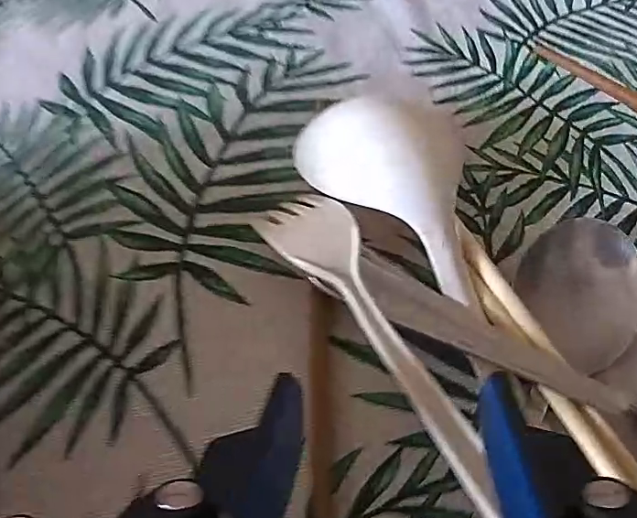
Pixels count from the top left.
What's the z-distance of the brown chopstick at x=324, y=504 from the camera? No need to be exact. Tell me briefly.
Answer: 14 centimetres or so.
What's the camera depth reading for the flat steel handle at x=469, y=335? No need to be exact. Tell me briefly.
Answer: Somewhere near 15 centimetres.
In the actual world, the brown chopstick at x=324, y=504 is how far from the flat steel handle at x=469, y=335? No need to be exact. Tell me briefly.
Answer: Around 6 centimetres.
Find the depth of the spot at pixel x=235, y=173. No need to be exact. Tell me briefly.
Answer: The spot at pixel x=235, y=173 sits about 20 centimetres away.
